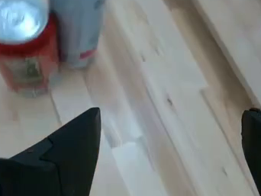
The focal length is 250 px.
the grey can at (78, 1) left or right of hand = Left.
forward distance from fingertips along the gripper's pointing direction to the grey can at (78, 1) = 12.2 cm.
